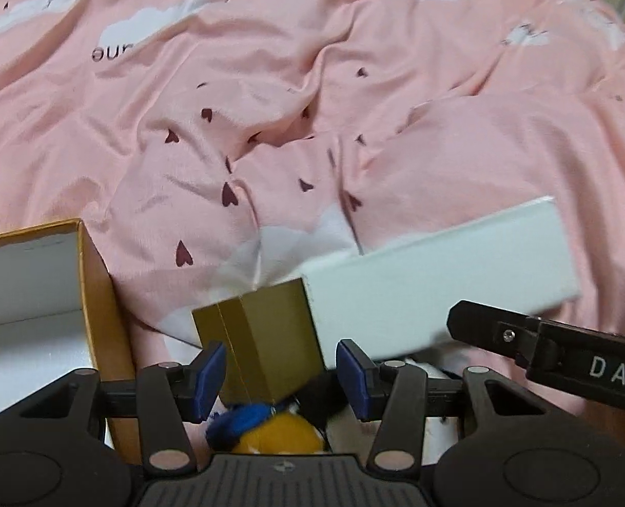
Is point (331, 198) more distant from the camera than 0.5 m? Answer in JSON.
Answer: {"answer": false}
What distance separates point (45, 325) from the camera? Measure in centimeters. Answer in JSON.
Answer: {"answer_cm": 21.1}
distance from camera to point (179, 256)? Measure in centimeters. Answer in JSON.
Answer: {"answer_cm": 21.1}
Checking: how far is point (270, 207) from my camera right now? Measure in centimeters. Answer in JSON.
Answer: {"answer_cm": 23.2}
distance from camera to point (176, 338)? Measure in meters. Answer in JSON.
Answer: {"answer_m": 0.216}
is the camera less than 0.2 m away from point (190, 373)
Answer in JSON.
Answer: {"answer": true}
